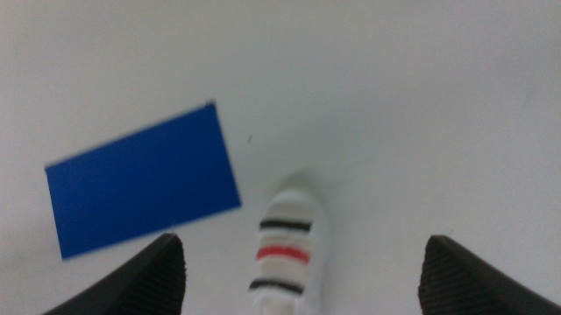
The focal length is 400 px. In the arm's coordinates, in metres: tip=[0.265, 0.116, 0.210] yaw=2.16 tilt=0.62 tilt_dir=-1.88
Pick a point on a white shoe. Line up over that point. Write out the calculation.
White shoe: at (289, 249)
Where the gripper would land: (395, 228)
Offset right in the picture ≈ -0.065 m
Offset up in the picture ≈ -0.014 m
Picture right, in the arm's axes = (cos(yaw), sin(yaw)) = (cos(2.16), sin(2.16)) = (-0.556, 0.831)
Picture up, in the arm's axes = (-sin(yaw), cos(yaw)) = (-0.831, -0.556)
Move = offset right × picture right + offset up × picture up = -0.065 × (-0.556, 0.831) + (-0.014) × (-0.831, -0.556) = (0.048, -0.046) m
Goal = tip + move = (0.265, 0.116) + (0.048, -0.046) = (0.313, 0.070) m
Distance to move = √(0.048² + (-0.046)²) = 0.066 m
Lined up before moving (within 0.02 m)? 0.066 ≥ 0.02, so no
